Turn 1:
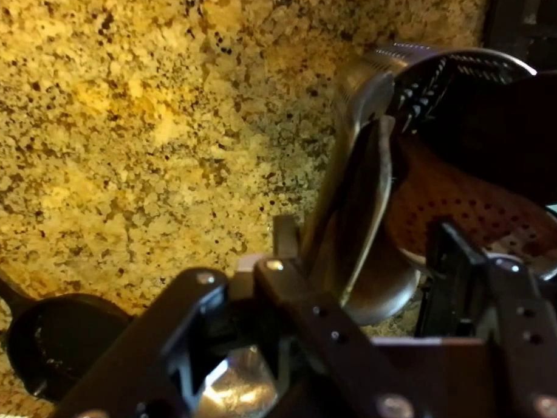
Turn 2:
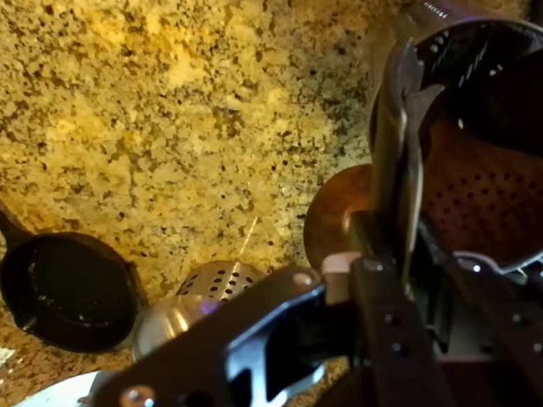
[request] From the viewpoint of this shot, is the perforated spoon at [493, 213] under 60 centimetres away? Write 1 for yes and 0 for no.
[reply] 1
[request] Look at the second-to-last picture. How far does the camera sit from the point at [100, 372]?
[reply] About 8.5 centimetres.
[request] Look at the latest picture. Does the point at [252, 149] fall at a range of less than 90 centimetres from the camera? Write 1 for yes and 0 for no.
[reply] 1
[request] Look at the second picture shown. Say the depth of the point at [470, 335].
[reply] Its depth is about 11.0 centimetres.
